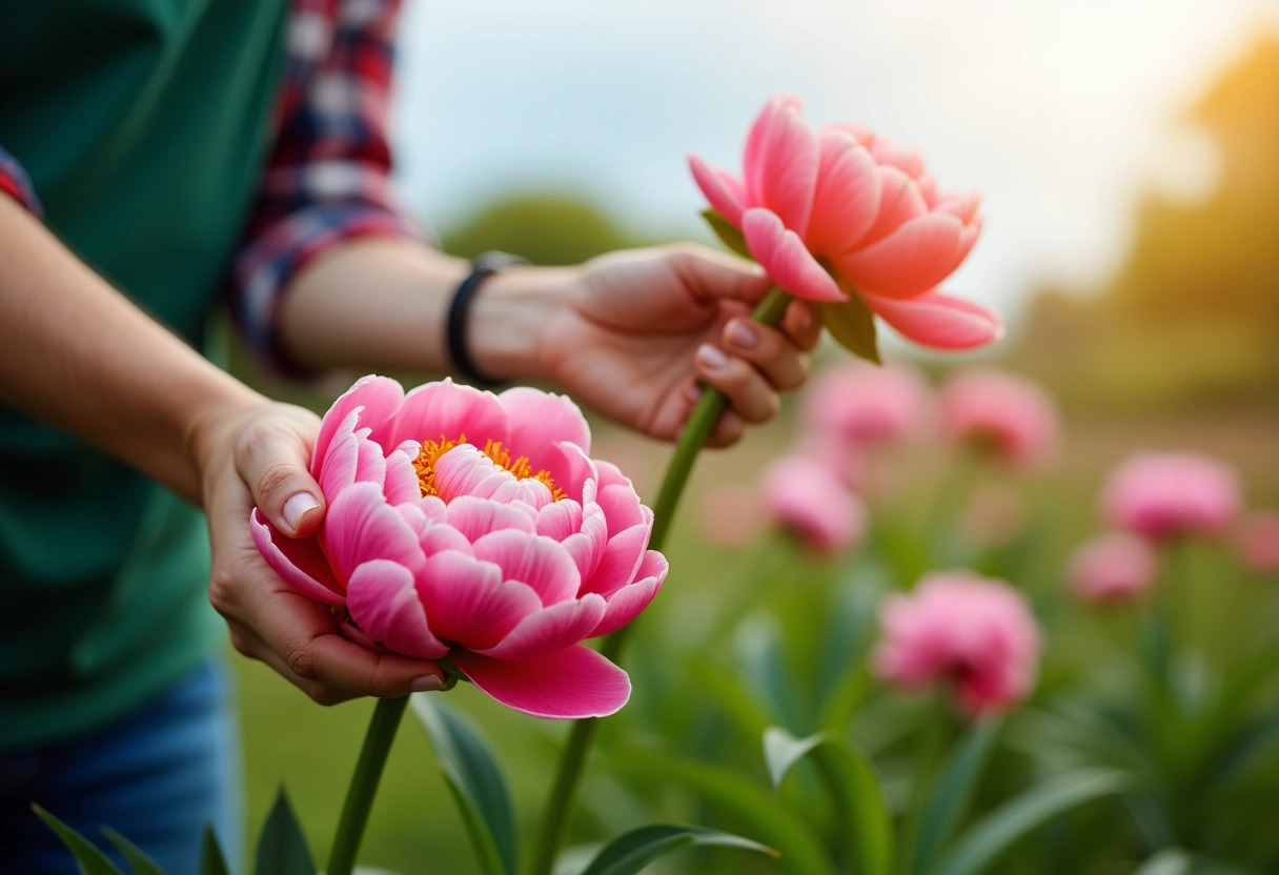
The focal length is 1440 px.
the black wristband seen at <463, 313> ↔ the pink peony flower seen at <478, 542> distance (millimetres) ... 309
depth to the pink peony flower seen at <478, 542> (millimetres) ... 500
the black wristband overall length (millimetres) ... 69
